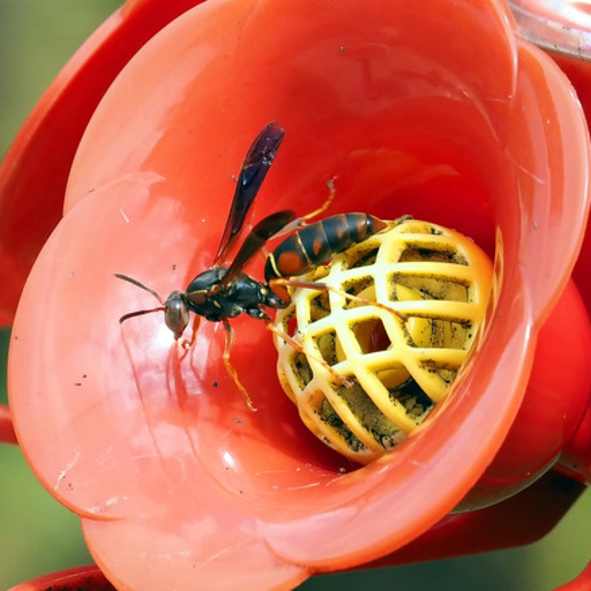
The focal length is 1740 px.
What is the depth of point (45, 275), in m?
0.149
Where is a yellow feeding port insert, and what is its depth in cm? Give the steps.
Position in the image: (377, 342)
Endpoints: (315, 433), (455, 234)
Size in pixels = √((455 − 315)² + (433 − 234)²) = 243 px
Real size ≈ 2.0 cm
Depth = focal length × real size / size in pixels = 1740 × 2.0 / 243 = 14.3 cm
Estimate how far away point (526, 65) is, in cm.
12.8
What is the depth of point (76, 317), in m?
0.148
